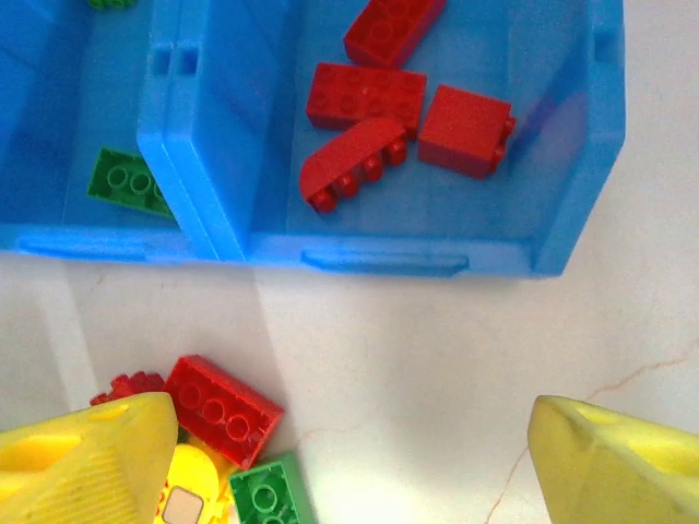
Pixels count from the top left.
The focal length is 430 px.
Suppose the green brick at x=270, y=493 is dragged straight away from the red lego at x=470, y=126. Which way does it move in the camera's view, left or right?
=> Left
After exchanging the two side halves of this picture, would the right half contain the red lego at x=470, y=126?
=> No
